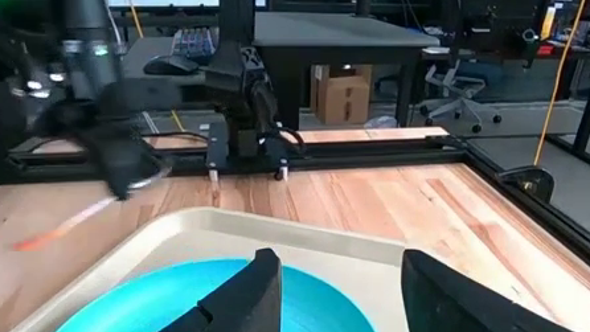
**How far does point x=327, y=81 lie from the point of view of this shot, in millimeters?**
3376 mm

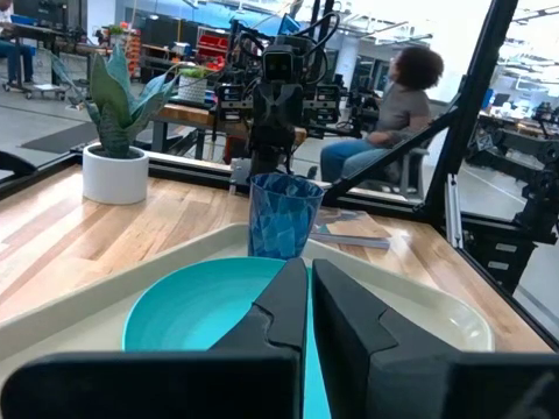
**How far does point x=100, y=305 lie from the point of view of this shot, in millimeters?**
356 mm

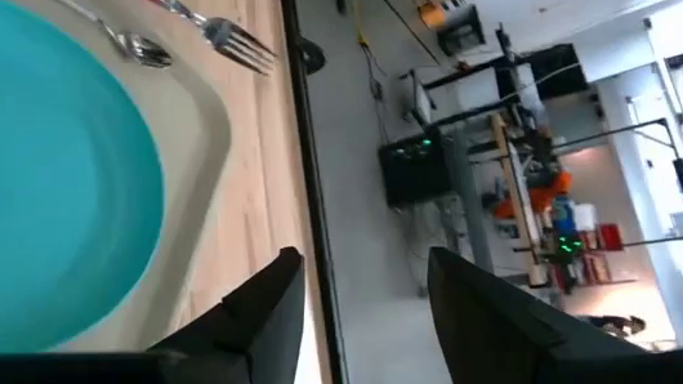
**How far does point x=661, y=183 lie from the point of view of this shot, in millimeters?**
4353 mm

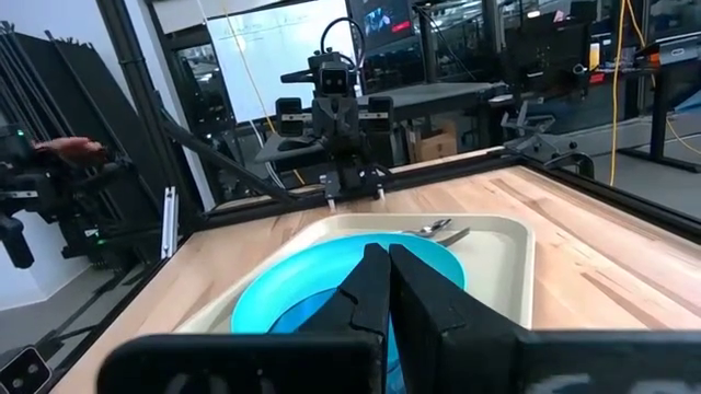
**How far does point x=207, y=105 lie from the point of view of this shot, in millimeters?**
3409 mm

